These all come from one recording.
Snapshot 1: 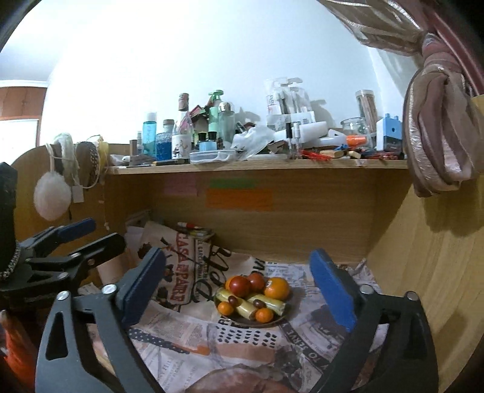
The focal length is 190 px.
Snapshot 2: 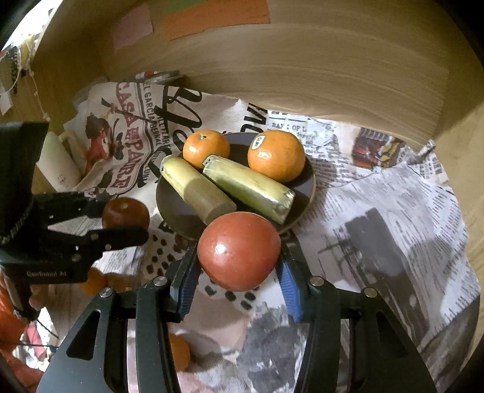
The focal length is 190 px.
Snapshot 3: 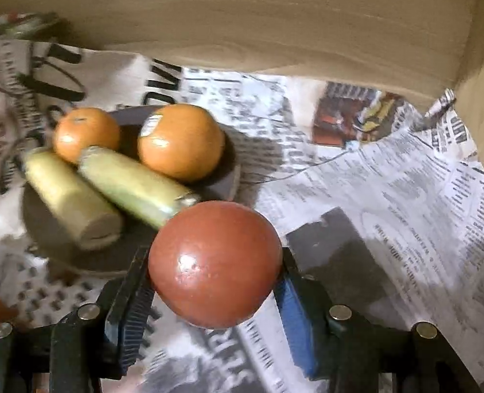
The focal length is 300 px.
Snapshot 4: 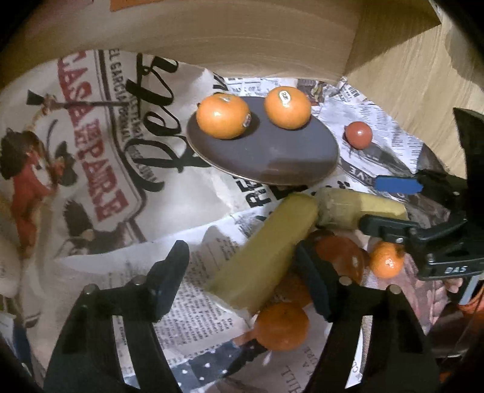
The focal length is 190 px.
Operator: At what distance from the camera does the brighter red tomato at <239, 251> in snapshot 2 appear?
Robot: 87mm.
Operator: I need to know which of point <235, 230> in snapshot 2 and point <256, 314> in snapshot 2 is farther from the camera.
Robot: Point <256, 314> in snapshot 2.
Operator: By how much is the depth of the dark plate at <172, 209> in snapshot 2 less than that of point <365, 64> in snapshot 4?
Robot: 86mm.
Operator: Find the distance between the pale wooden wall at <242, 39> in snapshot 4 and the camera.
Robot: 249mm.
